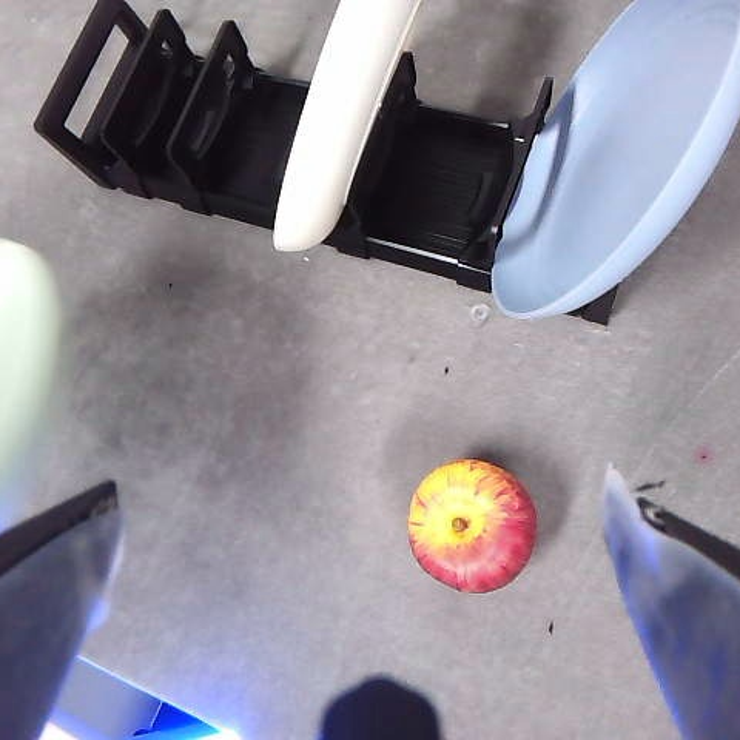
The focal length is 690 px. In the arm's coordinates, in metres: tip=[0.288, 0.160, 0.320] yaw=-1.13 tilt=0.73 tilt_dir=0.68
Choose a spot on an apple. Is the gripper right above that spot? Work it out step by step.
Apple: at (474, 526)
Going straight down, the gripper lands at: (466, 576)
Offset right in the picture: about 0.008 m
Offset up in the picture: about 0.023 m
Picture right, in the arm's axes = (cos(yaw), sin(yaw)) = (cos(-1.13), sin(-1.13)) = (0.427, -0.904)
Picture up, in the arm's axes = (-sin(yaw), cos(yaw)) = (0.904, 0.427)
Move = offset right * picture right + offset up * picture up = 0.008 * (0.427, -0.904) + 0.023 * (0.904, 0.427) = (0.024, 0.003) m
Target = tip + move = (0.288, 0.160) + (0.024, 0.003) = (0.312, 0.163) m
Distance to move = sqrt(0.024^2 + 0.003^2) = 0.024 m
Lined up (within 0.02 m)? 0.024 >= 0.02, so no
